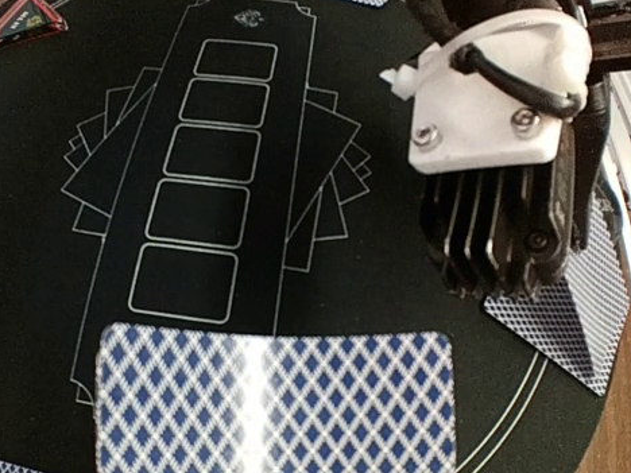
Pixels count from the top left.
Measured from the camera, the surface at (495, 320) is 0.205 metres away.
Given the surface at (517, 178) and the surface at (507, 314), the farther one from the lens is the surface at (507, 314).
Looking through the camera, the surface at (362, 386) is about 0.069 metres away.
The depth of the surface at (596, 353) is 0.204 metres.
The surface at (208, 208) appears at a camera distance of 0.212 metres.
